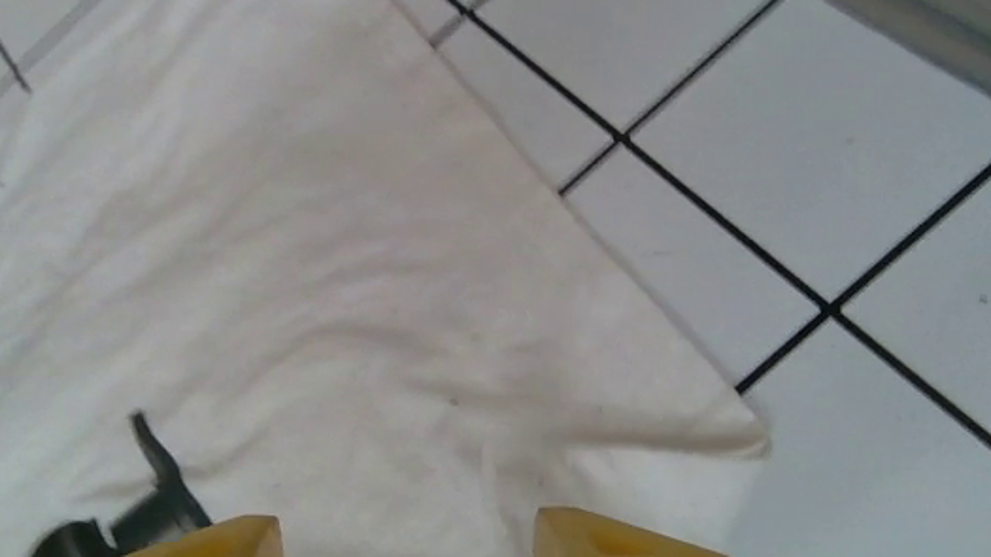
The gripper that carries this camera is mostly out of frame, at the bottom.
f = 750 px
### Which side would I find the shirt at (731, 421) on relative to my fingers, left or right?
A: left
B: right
B: right

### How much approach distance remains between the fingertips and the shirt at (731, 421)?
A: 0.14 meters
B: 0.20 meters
A: 0.14 meters

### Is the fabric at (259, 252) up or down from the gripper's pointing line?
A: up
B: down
B: down

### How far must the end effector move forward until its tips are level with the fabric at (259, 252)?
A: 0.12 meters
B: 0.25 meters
B: 0.25 meters

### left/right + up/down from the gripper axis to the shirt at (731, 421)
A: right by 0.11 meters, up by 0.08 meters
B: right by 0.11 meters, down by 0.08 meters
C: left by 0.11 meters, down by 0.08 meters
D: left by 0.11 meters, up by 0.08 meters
B: right by 0.11 meters, down by 0.08 meters

